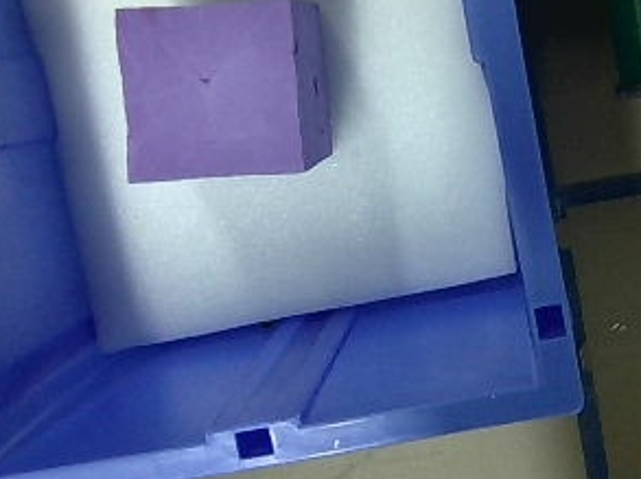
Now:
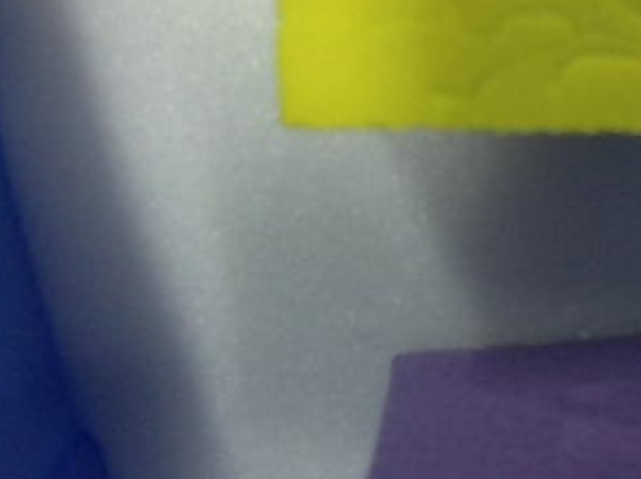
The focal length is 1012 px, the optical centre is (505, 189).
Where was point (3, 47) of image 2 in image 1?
out of view
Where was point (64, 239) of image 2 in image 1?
out of view
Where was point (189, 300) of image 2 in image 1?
out of view
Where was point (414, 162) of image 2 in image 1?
out of view
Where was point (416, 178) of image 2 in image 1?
out of view
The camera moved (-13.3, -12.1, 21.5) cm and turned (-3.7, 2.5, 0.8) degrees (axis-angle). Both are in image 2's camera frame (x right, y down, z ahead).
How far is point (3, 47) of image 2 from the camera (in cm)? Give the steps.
In image 1: out of view, so can't triangulate
Estimated depth ≈ 15.9 cm
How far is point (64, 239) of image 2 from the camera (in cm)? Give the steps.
In image 1: out of view, so can't triangulate
Estimated depth ≈ 16.7 cm
